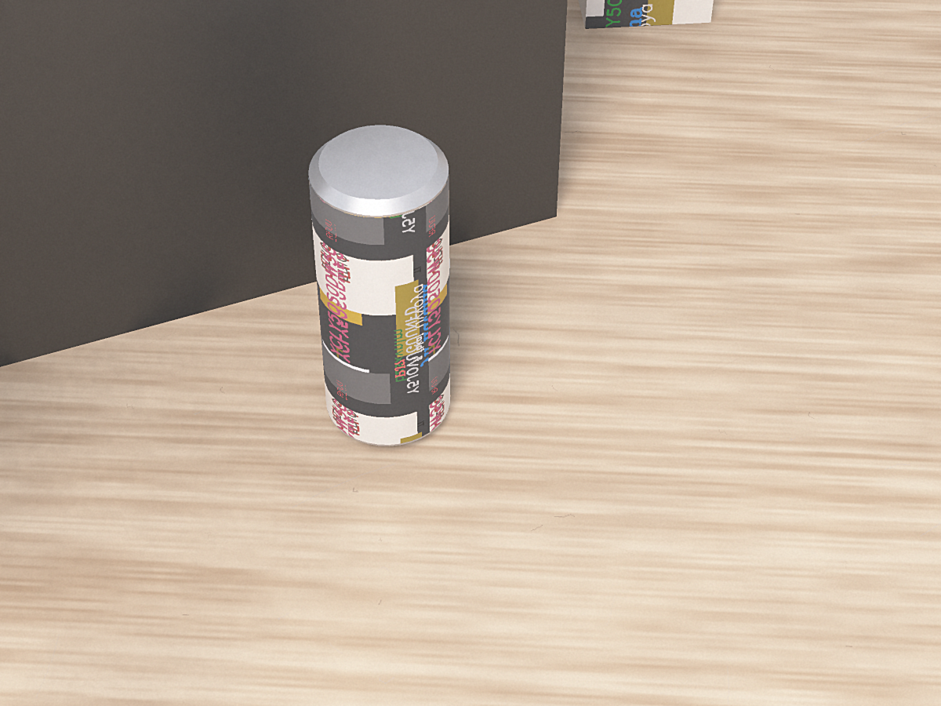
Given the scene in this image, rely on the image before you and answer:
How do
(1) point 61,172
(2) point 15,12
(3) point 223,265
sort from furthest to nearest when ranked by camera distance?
(3) point 223,265
(1) point 61,172
(2) point 15,12

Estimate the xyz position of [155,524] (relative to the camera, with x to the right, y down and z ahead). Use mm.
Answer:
(-127, 69, 707)

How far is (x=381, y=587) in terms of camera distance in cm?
68.4

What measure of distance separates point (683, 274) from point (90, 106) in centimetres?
28.3

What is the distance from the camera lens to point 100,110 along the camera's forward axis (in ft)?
2.301

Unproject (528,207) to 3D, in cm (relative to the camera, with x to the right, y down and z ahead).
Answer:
(2.8, -6.9, 83.2)

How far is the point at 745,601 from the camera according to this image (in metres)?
0.681

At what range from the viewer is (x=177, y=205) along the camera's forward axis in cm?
74.9

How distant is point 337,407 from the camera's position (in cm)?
72.9

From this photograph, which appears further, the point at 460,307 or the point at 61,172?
the point at 460,307

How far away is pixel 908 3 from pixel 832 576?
0.414 meters

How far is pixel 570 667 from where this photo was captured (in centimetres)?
65.8

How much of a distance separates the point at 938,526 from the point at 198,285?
335 mm

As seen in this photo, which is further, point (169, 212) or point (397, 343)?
point (169, 212)

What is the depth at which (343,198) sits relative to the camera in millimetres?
646

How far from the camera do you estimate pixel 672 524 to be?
0.708m

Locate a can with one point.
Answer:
(383, 282)

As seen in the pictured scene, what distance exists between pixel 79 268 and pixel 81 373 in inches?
1.90
